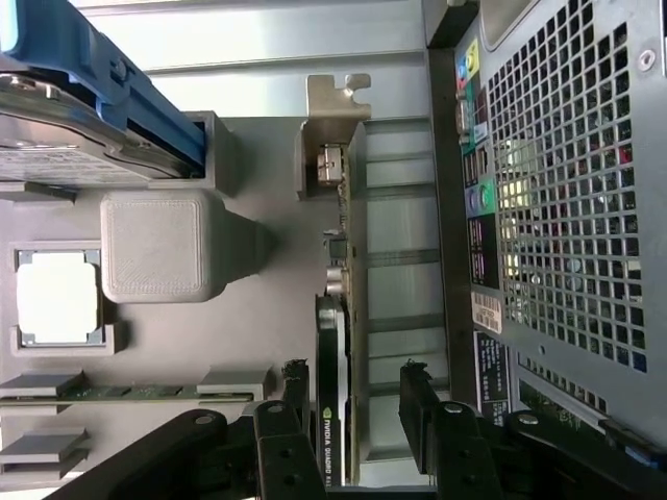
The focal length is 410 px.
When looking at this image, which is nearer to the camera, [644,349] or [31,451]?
[644,349]

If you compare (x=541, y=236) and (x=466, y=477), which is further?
(x=541, y=236)

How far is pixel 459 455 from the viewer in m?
0.083

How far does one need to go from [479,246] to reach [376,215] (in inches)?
2.50

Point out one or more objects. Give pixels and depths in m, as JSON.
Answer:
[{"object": "gpu", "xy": [332, 417], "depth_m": 0.168}]

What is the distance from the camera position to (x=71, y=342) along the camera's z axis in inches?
8.90

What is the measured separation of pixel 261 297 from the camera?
0.793ft

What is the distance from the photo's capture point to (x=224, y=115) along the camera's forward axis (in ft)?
0.807

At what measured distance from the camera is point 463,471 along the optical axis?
0.256ft

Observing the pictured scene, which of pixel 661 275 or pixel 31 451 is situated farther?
pixel 31 451

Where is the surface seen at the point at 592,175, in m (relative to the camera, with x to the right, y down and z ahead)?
(0.078, -0.024, 0.122)

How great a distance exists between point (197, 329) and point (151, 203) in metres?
0.155

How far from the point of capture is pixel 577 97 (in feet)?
0.413

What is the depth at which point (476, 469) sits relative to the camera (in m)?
0.078

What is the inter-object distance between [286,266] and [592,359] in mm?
159

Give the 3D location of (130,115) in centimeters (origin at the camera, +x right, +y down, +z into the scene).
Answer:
(-6.3, -4.4, 12.8)

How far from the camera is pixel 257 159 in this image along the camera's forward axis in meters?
0.240

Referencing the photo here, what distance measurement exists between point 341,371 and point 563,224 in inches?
3.92
